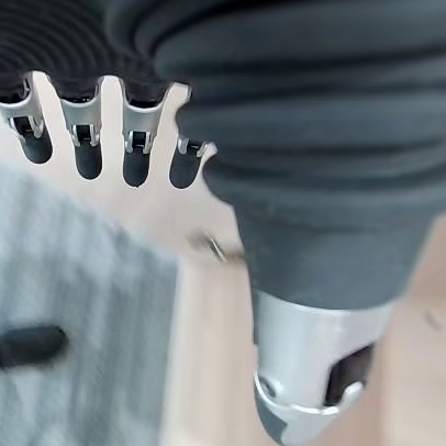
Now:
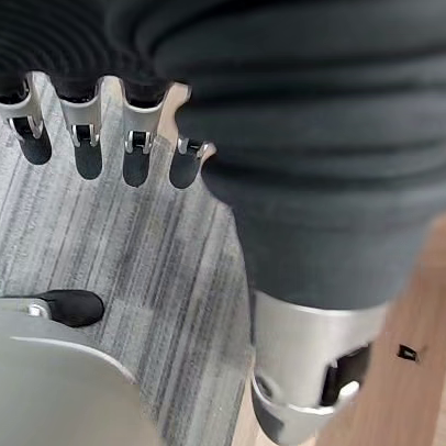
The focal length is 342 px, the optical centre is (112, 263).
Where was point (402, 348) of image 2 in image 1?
hidden
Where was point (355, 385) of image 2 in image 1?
on the gripper
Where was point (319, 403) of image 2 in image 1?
on the gripper
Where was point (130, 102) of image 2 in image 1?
on the gripper
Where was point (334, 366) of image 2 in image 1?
on the gripper
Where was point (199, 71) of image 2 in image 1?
on the gripper
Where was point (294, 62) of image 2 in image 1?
on the gripper
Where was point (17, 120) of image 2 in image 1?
on the gripper
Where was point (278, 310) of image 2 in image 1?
on the gripper
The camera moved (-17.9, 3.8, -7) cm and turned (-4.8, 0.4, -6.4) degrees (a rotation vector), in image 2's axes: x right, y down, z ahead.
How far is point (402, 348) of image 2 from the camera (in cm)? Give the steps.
Match in image 1: hidden, so can't triangulate
Depth by eye ~ 61.1 cm
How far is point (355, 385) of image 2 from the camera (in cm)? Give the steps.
Match in image 1: it moves with the camera, so can't triangulate
Depth by eye ~ 7.4 cm
